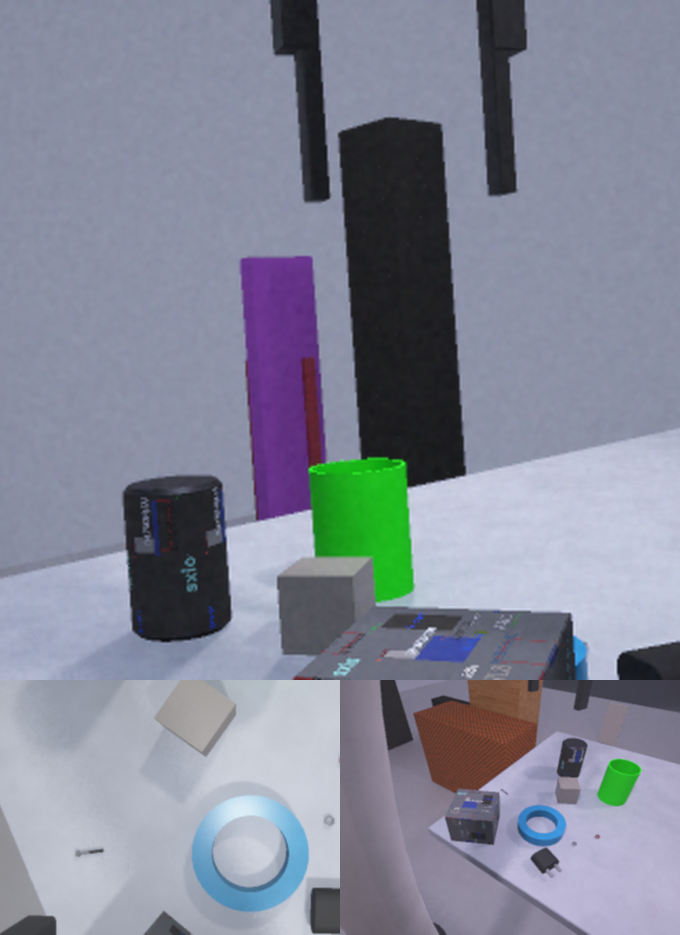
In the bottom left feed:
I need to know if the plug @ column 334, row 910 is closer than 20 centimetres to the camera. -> no
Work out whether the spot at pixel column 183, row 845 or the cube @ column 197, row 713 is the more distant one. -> the spot at pixel column 183, row 845
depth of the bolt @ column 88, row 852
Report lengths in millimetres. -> 444 millimetres
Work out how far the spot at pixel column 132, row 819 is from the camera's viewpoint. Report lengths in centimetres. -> 44.1 centimetres
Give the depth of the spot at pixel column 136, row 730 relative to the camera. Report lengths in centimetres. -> 43.7 centimetres
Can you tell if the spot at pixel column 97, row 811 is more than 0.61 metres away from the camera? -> no
